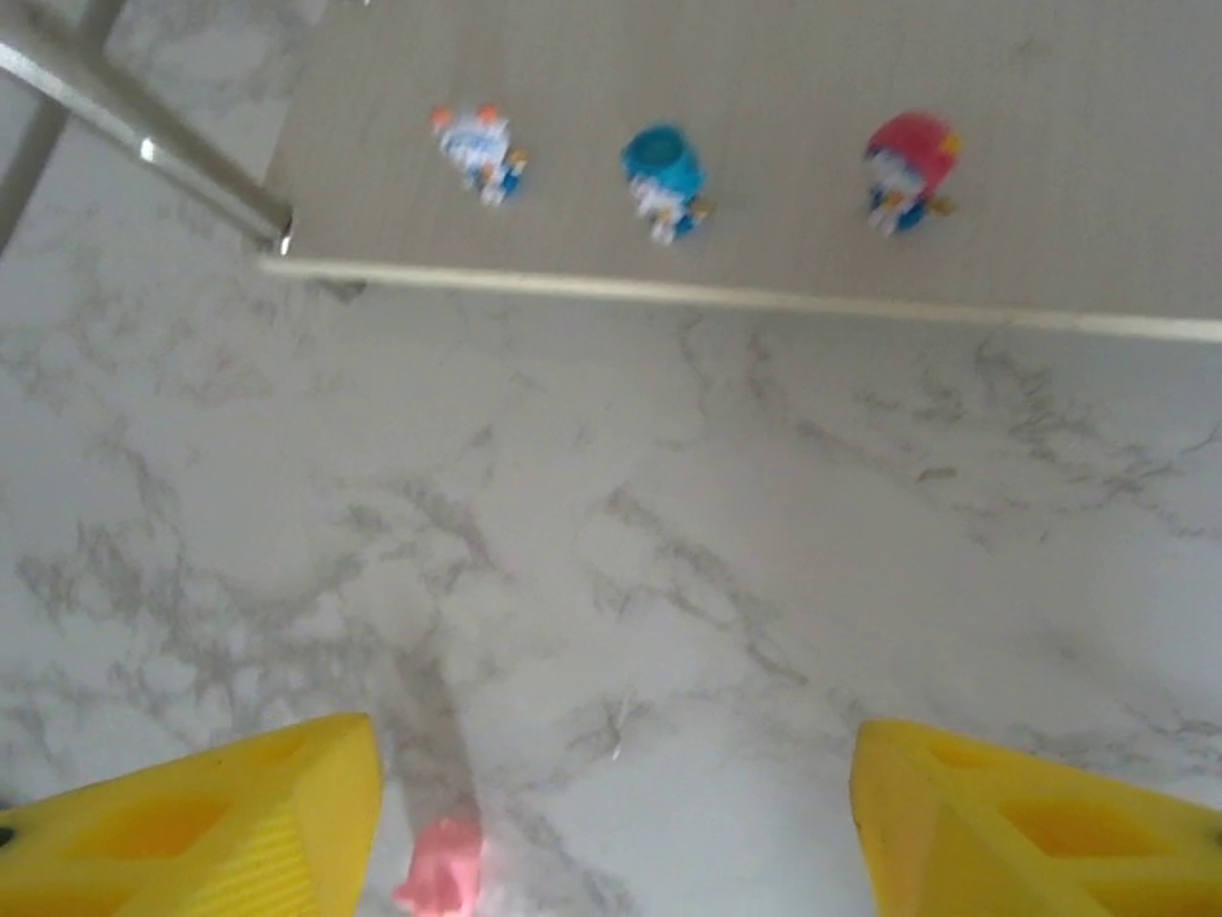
Longest side of the whitish-blue toy seen at (480, 146) — how long (cm)?
Answer: 4.6 cm or so.
What distance separates the blue toy seen at (663, 182) from the red toy seen at (907, 167) (cm)?
Answer: I'd say 8.7 cm.
